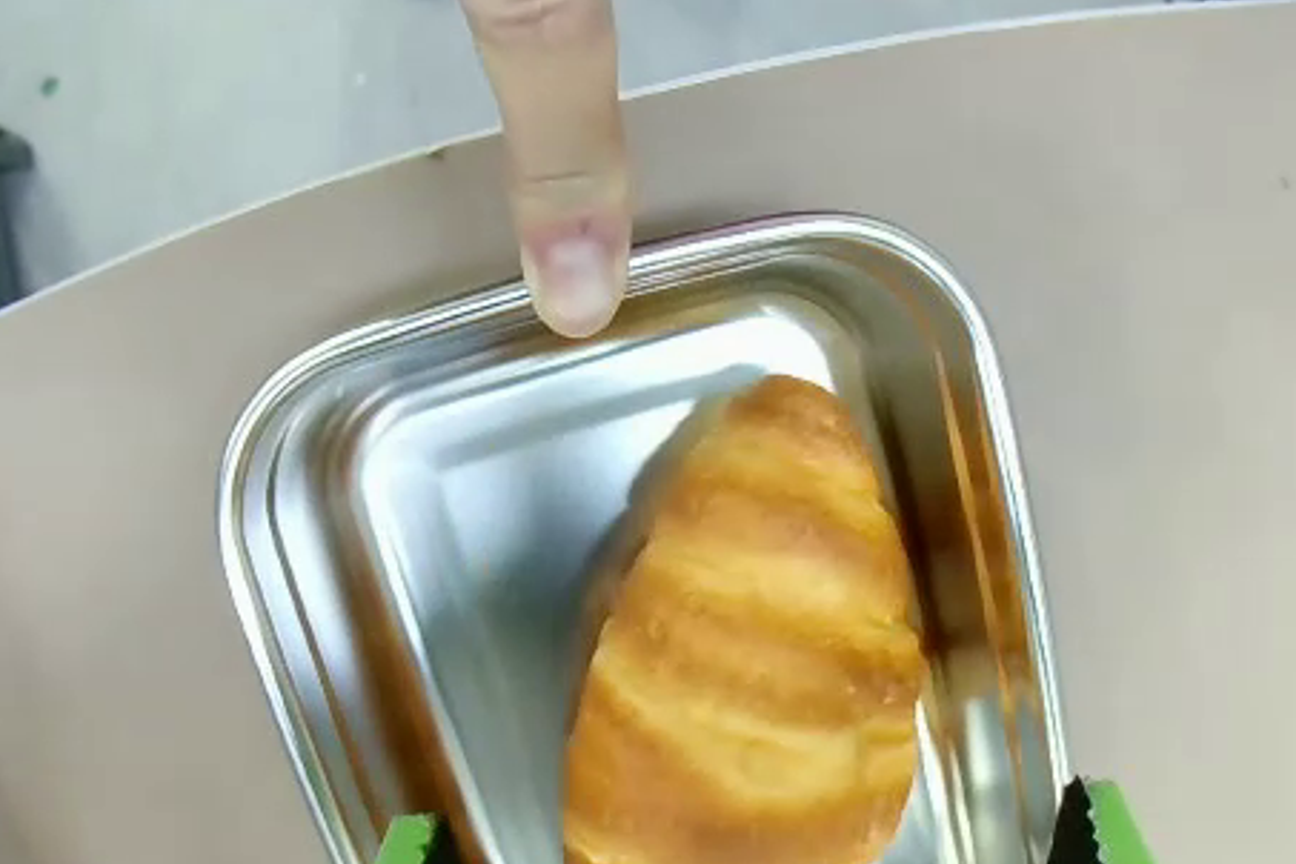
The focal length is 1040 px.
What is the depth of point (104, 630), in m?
0.21
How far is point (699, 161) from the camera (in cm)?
20.0
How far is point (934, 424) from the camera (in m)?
0.19
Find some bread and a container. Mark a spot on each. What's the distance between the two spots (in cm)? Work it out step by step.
Bread: at (742, 710), depth ≈ 17.7 cm
Container: at (339, 593), depth ≈ 18.9 cm
Gap across the image ≈ 7.8 cm
Depth gap = 18.9 − 17.7 = 1.2 cm
Total distance = √(gap across the image² + depth gap²) = √(7.8² + 1.2²) = 7.9 cm
